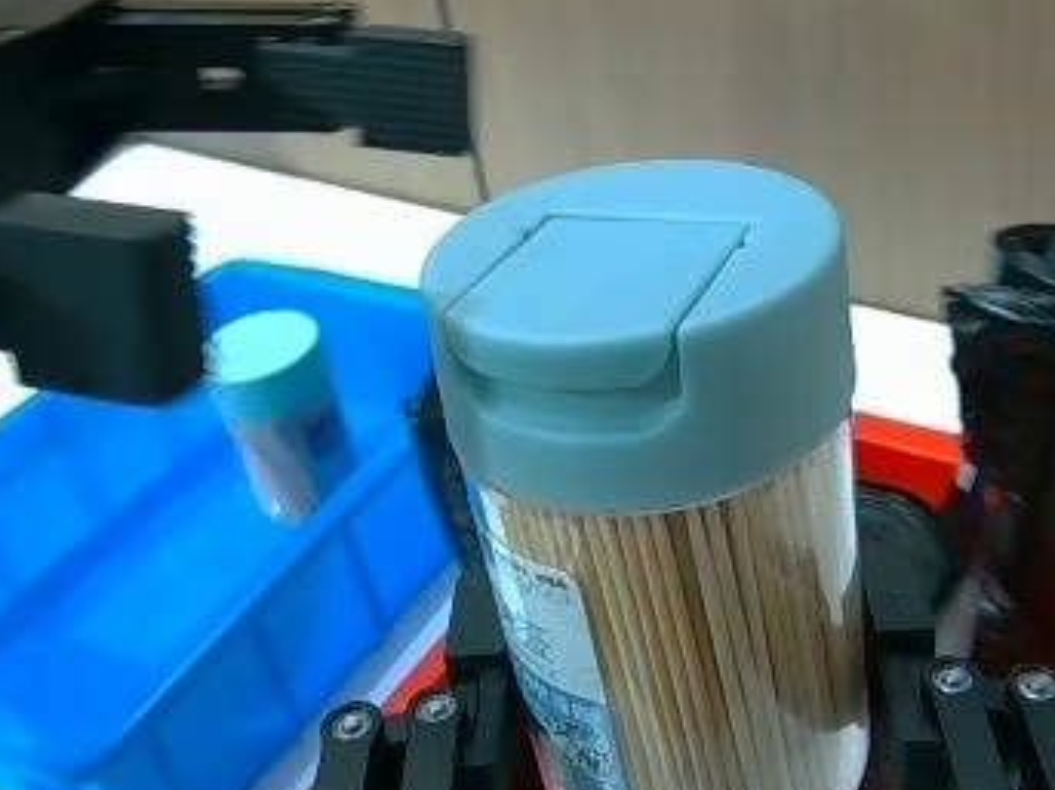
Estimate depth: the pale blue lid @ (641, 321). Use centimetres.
Estimated at 11.1 centimetres.

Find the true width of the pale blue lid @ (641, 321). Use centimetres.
I'd estimate 4.2 centimetres.

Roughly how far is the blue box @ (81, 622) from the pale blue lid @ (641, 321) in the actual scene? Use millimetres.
Best guess: 467 millimetres.

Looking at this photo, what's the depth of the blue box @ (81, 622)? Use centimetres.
Roughly 48.6 centimetres.

